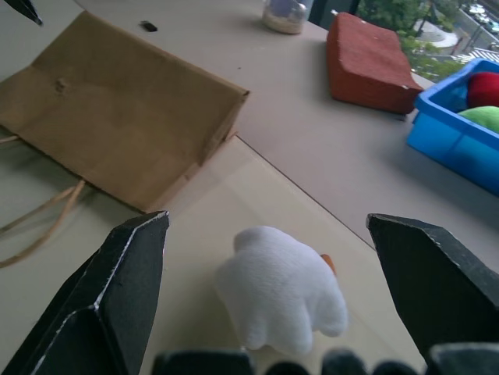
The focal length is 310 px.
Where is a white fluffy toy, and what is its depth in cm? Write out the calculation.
Position in the image: (279, 292)
Opposite edges: (251, 228), (309, 351)
Apparent span = √((309 - 251)² + (351 - 228)²) = 136 px
Physical span ≈ 7.4 cm
Depth = focal length × physical span / apparent span = 310 × 7.4 / 136 = 16.9 cm
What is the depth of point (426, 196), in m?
0.307
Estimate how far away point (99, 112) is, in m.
0.274
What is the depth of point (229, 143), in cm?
31.4
